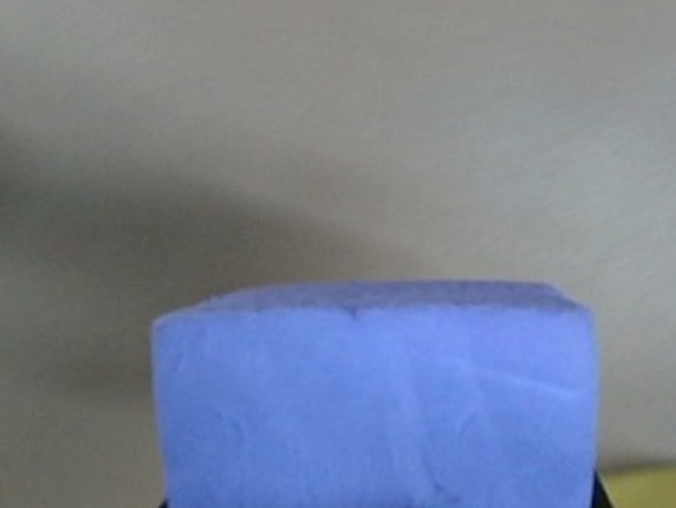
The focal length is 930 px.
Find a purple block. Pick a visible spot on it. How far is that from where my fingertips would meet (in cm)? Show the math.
Where the fingertips would meet: at (396, 463), depth ≈ 16.4 cm
Purple block: at (381, 446), depth ≈ 11.5 cm
Ahead = object depth - fingertip depth = 11.5 - 16.4 = -4.9 cm
Right of the fingertips ≈ 0.1 cm
Down from the fingertips ≈ -2.0 cm
Total distance = √(ahead² + right² + down²) = √((-4.9)² + 0.1² + (-2.0)²) = 5.3 cm
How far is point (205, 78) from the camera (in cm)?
30.0
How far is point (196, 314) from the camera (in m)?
0.117
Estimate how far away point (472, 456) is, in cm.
11.5
